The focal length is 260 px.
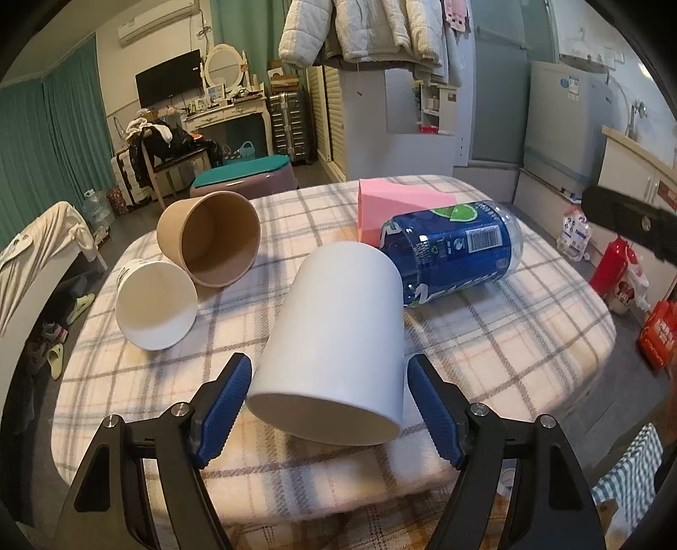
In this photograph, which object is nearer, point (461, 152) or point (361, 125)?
point (361, 125)

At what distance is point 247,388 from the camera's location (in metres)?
0.10

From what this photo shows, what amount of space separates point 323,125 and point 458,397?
197.2cm

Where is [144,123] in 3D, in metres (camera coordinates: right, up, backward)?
(-1.228, 1.106, -1.139)

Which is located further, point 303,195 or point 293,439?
point 303,195

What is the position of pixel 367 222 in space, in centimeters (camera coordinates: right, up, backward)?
(3.4, 5.9, -22.1)

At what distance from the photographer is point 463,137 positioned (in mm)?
1118

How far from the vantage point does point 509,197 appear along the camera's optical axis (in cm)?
141.0

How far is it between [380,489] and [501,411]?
87 mm

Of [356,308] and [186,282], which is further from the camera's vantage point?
[186,282]

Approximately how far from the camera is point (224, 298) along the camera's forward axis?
221mm

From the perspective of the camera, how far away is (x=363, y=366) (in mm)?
90

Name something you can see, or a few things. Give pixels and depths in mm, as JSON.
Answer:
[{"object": "checked tablecloth", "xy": [508, 339], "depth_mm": 159}, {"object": "brown paper cup", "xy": [210, 238], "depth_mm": 280}, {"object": "smaller white paper cup", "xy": [157, 304], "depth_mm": 169}, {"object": "pink block", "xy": [394, 202], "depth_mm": 216}, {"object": "blue bottle", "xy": [453, 249], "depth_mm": 157}]

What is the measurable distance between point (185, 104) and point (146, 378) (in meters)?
2.79

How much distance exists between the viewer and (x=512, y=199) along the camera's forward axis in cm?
141.8

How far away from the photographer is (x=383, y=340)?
0.340 ft

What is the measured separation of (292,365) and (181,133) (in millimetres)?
1927

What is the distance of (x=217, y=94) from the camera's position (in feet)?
5.73
